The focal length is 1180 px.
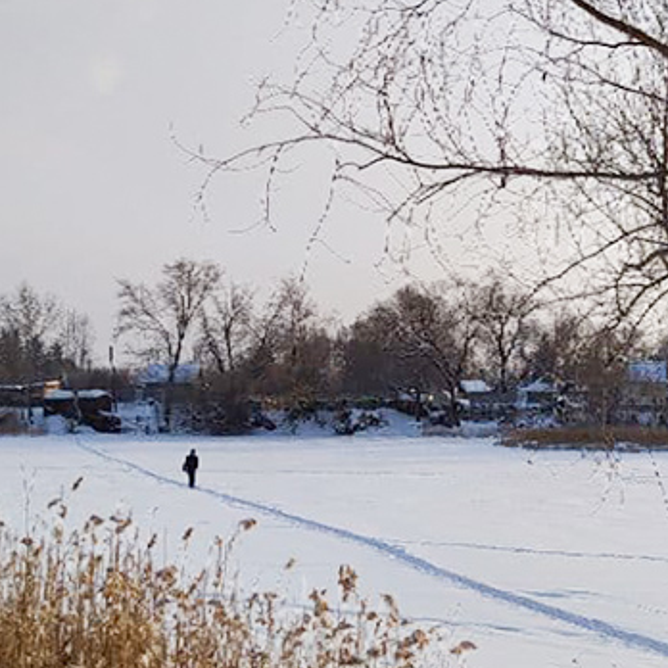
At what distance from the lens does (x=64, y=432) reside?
58.1 meters

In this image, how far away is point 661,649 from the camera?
1082cm

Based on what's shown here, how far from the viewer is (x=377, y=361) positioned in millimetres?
72289

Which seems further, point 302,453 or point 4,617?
point 302,453

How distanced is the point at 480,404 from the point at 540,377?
62.0 meters

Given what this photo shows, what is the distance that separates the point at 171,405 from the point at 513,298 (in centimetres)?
6455

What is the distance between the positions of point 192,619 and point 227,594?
502cm

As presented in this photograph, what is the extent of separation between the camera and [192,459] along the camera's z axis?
2663 centimetres

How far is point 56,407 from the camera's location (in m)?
66.3

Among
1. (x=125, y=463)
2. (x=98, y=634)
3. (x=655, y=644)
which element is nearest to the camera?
(x=98, y=634)

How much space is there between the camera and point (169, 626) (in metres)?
9.25

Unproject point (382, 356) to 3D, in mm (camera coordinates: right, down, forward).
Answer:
(2860, 1232, 67461)

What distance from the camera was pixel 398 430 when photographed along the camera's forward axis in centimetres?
5950

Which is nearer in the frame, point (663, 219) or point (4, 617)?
point (663, 219)

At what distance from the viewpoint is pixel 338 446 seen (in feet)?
162

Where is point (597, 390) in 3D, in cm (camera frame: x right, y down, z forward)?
(96, 21, 425)

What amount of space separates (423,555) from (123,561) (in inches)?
351

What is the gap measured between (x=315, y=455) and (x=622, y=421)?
1469 inches

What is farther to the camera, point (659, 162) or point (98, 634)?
point (98, 634)

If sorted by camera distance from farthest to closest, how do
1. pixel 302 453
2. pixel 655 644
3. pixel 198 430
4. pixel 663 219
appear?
pixel 198 430
pixel 302 453
pixel 655 644
pixel 663 219

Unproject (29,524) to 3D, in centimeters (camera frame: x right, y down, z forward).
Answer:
(-368, 232, 1511)

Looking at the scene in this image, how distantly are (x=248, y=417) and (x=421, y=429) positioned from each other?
29.4 feet

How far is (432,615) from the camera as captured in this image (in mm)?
12022
